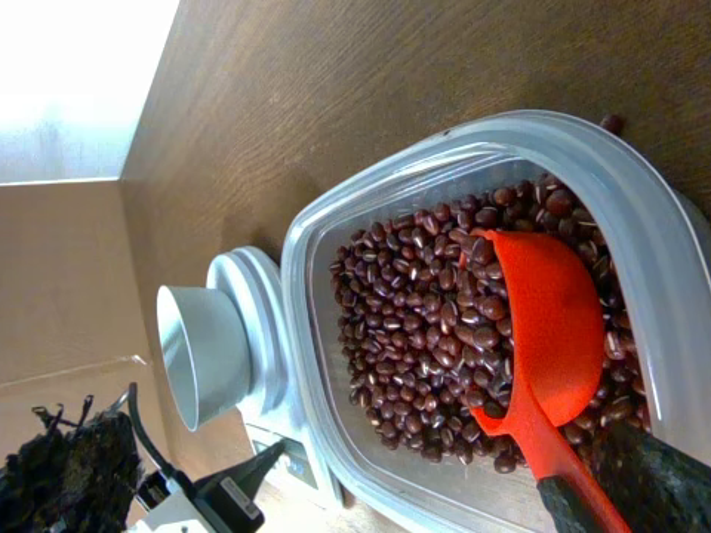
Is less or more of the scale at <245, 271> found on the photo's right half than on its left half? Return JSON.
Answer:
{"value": "less"}
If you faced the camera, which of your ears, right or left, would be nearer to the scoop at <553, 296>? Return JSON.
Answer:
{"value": "left"}
